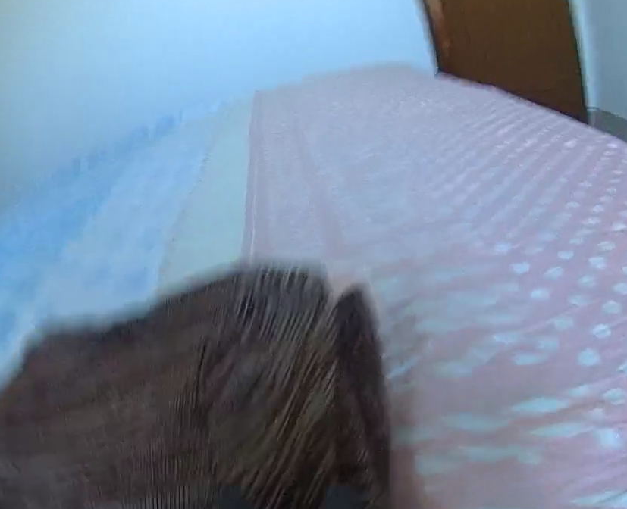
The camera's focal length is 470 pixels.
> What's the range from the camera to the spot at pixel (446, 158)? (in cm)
Its depth is about 39.7 centimetres.
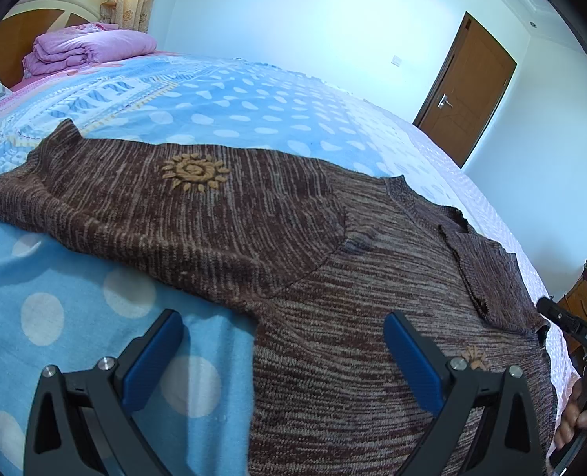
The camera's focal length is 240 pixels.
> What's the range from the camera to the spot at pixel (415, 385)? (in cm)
Its depth is about 6.8 centimetres.
